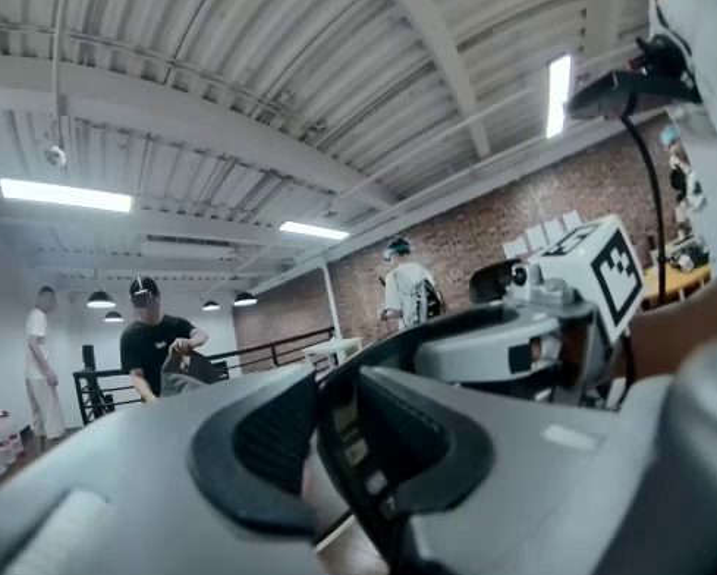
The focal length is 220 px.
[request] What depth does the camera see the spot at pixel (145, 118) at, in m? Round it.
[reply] The spot at pixel (145, 118) sits about 0.74 metres away.
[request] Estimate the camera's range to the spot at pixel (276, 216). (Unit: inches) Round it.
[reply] 130 inches.
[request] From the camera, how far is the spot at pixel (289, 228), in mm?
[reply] 2588 millimetres, roughly.
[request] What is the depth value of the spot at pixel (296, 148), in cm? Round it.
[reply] Depth: 179 centimetres.
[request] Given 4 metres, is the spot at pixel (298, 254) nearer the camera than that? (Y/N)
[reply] N
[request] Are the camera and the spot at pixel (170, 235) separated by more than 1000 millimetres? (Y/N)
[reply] Y
